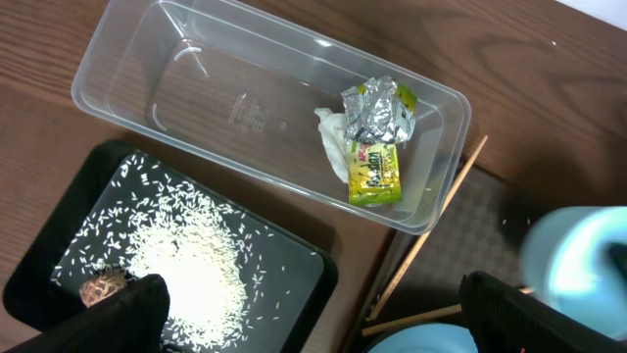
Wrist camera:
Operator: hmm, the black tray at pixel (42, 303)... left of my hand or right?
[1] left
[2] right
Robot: 1
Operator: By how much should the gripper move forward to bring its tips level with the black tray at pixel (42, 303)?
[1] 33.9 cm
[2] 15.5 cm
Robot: 2
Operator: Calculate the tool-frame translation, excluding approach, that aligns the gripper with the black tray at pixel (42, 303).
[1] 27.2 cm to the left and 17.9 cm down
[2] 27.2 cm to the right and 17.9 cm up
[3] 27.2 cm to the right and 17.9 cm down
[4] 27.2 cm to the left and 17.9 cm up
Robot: 1
